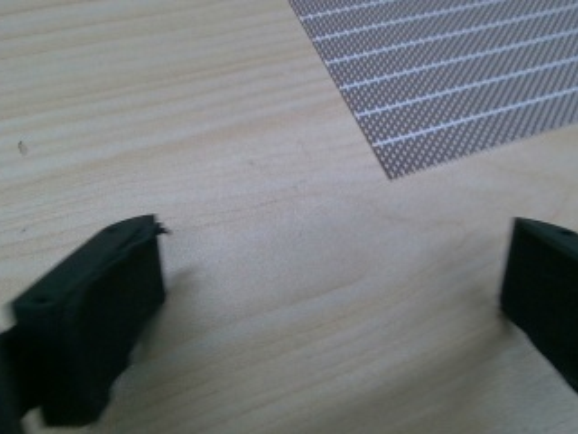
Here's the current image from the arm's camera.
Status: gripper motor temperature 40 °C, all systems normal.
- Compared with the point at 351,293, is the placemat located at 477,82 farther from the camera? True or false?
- true
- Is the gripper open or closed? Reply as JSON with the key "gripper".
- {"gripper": "open"}
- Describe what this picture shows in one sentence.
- Two dark gripper fingers are held over a pale wooden surface, with the corner of a grey patterned mat with light stripes at the top right.
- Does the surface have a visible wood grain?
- Yes, it does.
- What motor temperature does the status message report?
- 40 °C
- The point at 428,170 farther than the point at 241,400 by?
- approx. 2.8 centimetres
